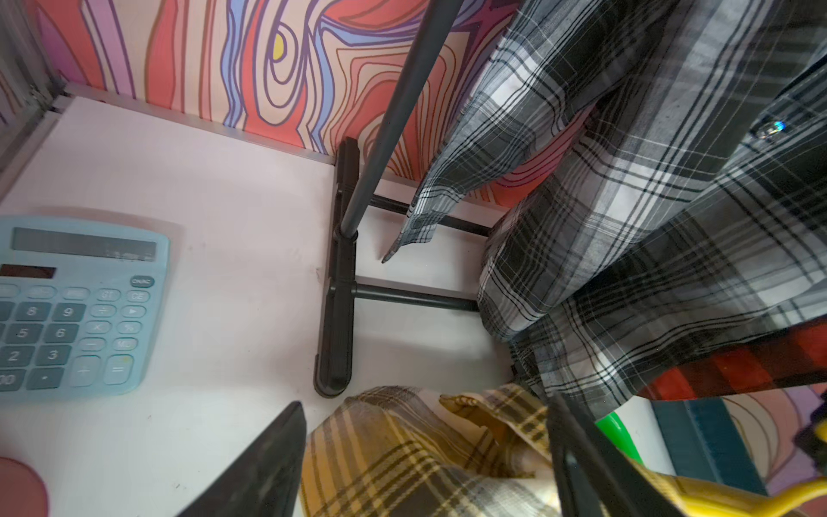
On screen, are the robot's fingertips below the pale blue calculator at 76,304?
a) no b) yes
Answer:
b
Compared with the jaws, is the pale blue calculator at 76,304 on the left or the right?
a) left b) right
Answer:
a
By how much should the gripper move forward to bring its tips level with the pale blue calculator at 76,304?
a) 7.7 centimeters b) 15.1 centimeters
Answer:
b
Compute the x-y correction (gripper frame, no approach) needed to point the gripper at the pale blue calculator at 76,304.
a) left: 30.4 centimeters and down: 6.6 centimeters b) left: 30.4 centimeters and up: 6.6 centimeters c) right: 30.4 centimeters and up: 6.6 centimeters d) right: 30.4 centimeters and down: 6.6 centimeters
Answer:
a
